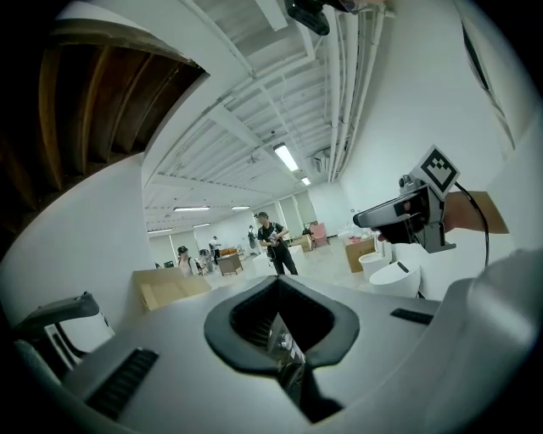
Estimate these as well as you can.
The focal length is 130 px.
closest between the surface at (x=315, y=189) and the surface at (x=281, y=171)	The surface at (x=281, y=171).
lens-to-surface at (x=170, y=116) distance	78 cm.
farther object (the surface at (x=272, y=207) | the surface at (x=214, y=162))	The surface at (x=272, y=207).
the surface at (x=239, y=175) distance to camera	300 cm.
